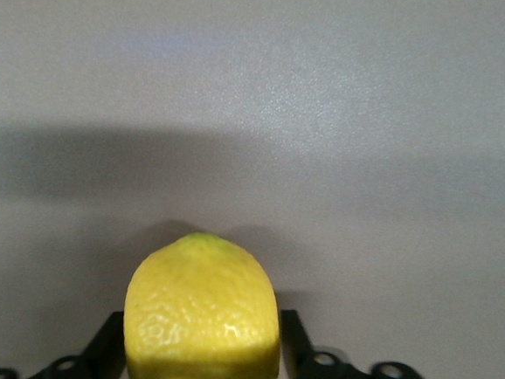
The lemon is located 5.5 centimeters from the end effector's fingertips.
